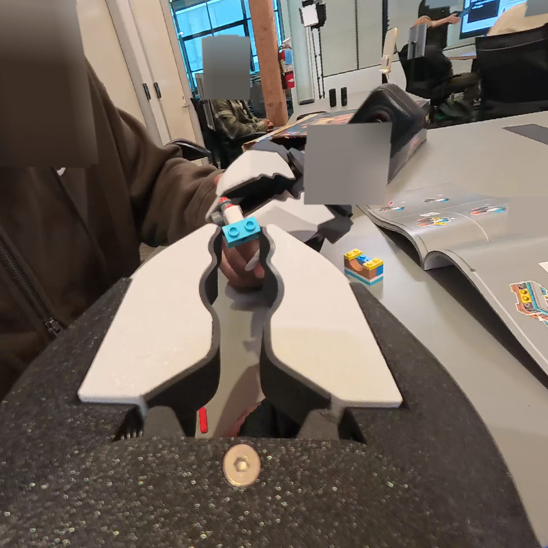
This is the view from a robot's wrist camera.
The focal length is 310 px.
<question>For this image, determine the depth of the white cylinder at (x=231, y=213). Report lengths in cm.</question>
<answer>14.3 cm.</answer>
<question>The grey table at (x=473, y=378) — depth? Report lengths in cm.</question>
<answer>20.4 cm.</answer>
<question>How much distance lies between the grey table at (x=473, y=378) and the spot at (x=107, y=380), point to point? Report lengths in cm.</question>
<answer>20.9 cm.</answer>
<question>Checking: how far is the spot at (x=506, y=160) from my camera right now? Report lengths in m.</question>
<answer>0.491 m.</answer>
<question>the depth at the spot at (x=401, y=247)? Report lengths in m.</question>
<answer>0.332 m.</answer>
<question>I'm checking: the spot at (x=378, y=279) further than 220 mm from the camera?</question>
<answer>Yes.</answer>
